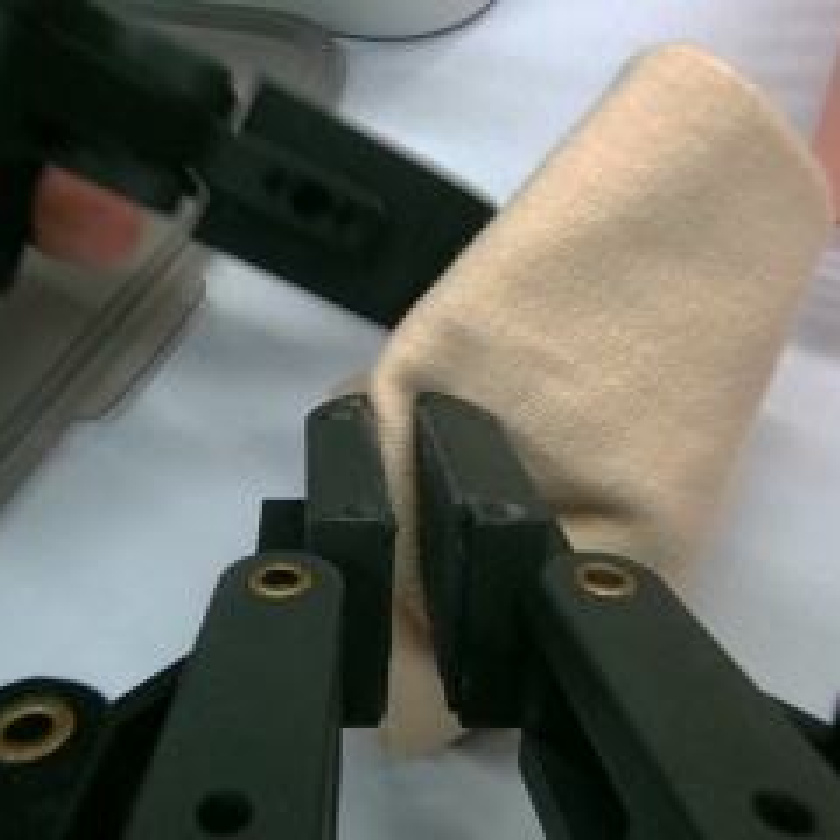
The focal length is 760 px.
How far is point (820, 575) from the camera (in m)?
0.116
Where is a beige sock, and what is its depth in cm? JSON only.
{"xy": [600, 323], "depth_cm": 9.1}
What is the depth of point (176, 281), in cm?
17.9
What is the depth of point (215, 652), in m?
0.060
